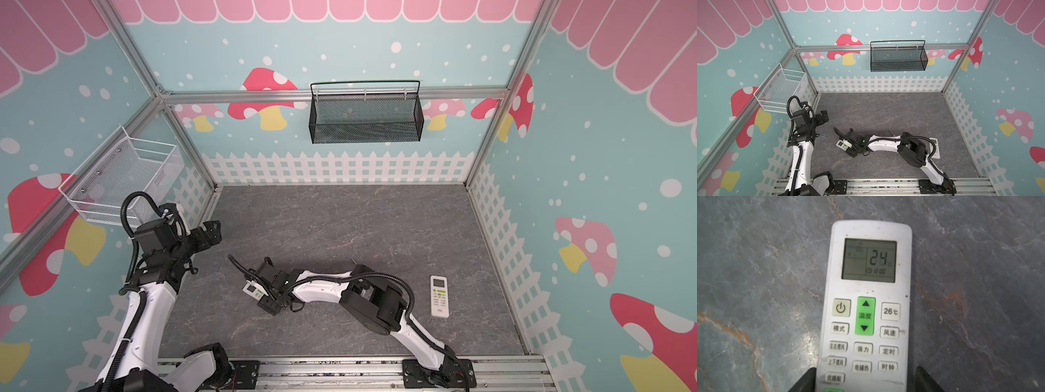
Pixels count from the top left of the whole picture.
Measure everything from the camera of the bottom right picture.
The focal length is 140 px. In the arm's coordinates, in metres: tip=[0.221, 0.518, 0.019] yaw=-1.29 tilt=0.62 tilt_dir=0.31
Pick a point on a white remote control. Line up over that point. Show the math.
White remote control: at (871, 291)
Where the gripper would land: (865, 377)
Error right in the picture ≈ 0.005 m
Error up in the picture ≈ 0.053 m
Picture right, in the arm's axes = (cos(yaw), sin(yaw)) = (cos(-1.29), sin(-1.29)) = (0.277, -0.961)
Picture up, in the arm's axes = (-sin(yaw), cos(yaw)) = (0.961, 0.277)
Move = error right * picture right + error up * picture up = 0.005 * (0.277, -0.961) + 0.053 * (0.961, 0.277) = (0.052, 0.010) m
Goal = tip + move = (0.221, 0.518) + (0.052, 0.010) = (0.273, 0.528) m
Distance to move = sqrt(0.052^2 + 0.010^2) = 0.053 m
Lined up to begin with (within 0.02 m)? 0.053 >= 0.02, so no
